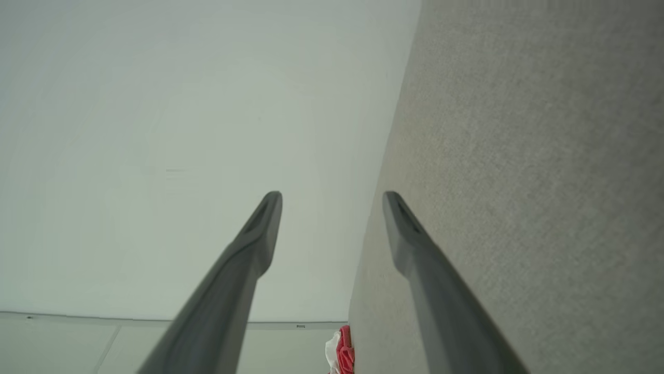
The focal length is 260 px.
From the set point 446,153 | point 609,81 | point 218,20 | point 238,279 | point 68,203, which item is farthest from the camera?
point 68,203

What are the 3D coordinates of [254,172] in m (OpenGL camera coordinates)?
(-0.213, 0.033, -0.711)

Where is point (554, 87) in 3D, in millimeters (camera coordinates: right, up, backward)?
(122, 52, -132)

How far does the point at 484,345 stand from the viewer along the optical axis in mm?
53

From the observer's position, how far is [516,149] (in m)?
0.155

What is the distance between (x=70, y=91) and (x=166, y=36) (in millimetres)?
292

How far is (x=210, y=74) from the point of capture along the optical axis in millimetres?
561

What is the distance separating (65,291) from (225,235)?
0.842m

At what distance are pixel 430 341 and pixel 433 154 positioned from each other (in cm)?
21.7

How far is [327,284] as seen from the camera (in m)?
1.025

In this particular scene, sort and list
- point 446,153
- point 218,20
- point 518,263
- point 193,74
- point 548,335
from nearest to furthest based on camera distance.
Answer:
point 548,335, point 518,263, point 446,153, point 218,20, point 193,74

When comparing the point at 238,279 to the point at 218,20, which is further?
the point at 218,20

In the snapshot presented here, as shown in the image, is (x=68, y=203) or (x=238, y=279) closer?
(x=238, y=279)

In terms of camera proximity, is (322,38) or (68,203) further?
(68,203)

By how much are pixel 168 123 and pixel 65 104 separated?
0.248 meters

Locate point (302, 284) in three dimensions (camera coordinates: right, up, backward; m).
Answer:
(-0.113, -0.405, -1.018)

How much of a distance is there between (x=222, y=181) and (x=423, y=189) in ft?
2.002

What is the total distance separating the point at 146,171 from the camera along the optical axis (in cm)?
69.9

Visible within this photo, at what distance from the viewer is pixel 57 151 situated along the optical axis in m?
0.654

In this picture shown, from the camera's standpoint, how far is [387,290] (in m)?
0.364

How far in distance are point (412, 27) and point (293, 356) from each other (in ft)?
4.039

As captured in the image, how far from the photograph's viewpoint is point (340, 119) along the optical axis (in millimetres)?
629

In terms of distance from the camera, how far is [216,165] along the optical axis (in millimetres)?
696
